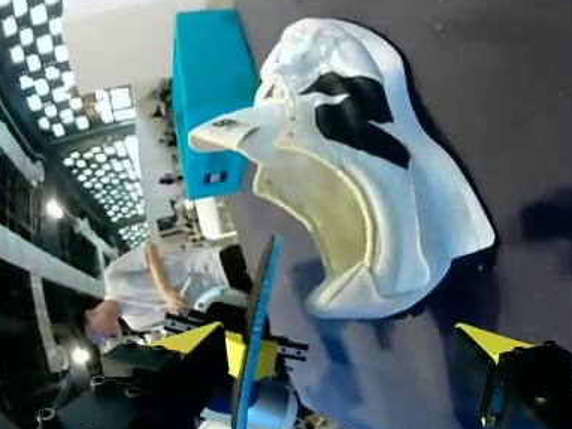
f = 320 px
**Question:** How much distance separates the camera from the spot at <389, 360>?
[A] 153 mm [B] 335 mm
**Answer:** B

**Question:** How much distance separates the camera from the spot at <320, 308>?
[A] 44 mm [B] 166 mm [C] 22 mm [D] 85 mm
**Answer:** B

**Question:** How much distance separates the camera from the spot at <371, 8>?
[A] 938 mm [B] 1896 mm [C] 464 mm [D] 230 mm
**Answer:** D

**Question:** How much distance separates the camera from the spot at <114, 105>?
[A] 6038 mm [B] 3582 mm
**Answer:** A

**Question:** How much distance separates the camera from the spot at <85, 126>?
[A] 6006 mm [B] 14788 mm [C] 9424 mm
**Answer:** A

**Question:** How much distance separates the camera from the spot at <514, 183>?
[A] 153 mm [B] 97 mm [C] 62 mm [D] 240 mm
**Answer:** A

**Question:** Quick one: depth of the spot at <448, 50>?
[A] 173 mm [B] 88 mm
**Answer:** A

